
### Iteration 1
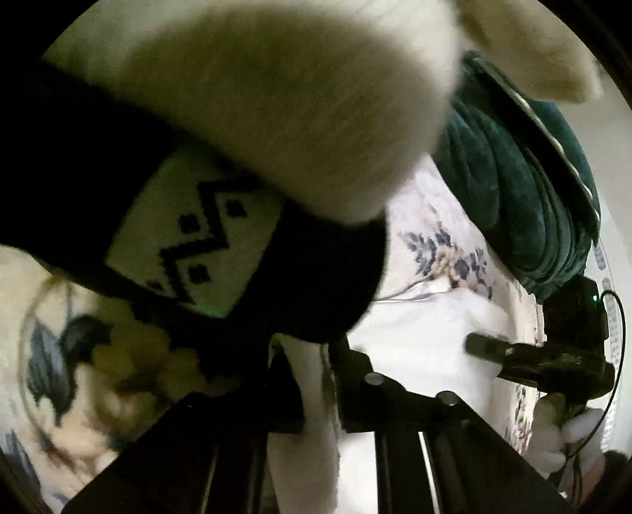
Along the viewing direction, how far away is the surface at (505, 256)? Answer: 318 millimeters

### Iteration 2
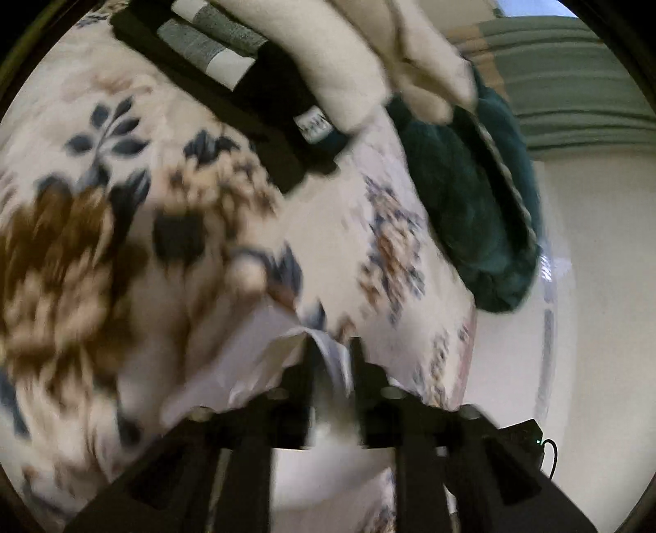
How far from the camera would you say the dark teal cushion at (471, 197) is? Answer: 424 millimeters
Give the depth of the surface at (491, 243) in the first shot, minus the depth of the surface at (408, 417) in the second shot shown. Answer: 259 millimeters
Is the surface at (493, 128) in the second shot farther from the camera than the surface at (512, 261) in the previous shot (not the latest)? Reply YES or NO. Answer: YES

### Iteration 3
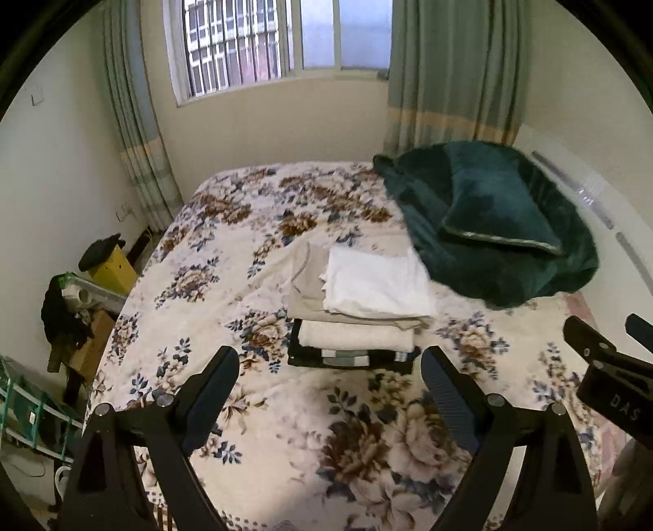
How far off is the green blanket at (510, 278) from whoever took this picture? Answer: 494 millimeters
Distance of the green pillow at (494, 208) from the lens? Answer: 515 millimeters
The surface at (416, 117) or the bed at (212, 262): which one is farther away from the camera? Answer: The surface at (416, 117)
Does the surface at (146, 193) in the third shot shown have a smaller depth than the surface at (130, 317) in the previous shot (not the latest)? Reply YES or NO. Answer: NO
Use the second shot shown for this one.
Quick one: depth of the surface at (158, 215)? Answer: 144 millimeters
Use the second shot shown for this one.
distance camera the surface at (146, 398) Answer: 122 millimeters
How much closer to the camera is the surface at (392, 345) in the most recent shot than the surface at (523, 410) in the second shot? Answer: 94 millimeters
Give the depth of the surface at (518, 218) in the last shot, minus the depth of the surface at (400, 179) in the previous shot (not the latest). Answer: 82 millimeters
